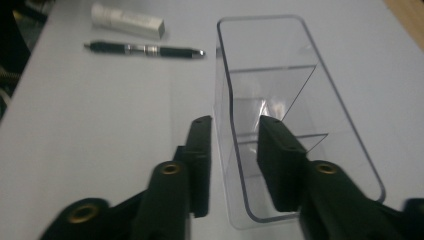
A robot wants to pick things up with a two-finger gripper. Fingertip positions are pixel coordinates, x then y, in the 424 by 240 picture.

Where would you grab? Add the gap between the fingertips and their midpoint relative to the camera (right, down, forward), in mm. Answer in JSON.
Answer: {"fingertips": [[206, 149], [251, 125]], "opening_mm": 34, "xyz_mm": [11, 11, 138]}

